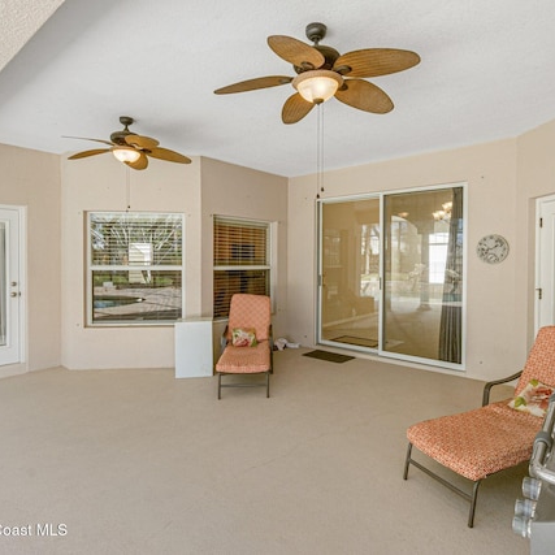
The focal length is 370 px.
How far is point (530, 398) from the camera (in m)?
2.557
